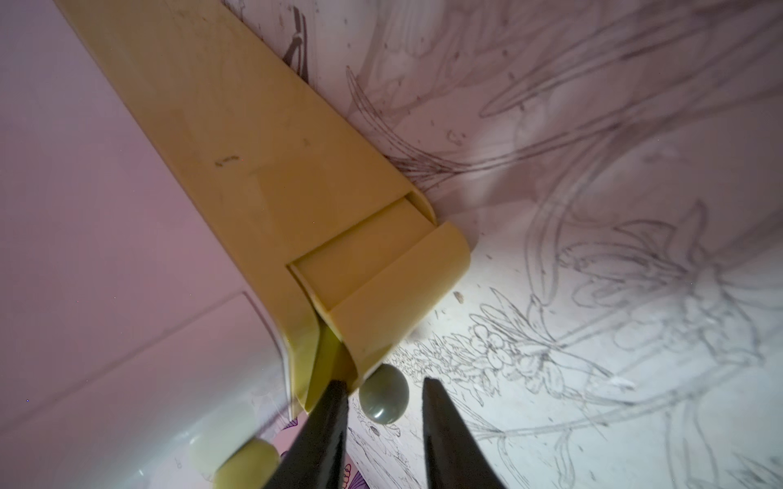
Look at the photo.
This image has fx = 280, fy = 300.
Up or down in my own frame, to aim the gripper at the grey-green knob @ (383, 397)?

down

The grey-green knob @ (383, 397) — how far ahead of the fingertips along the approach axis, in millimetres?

30

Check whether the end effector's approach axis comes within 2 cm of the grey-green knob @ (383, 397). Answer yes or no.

no

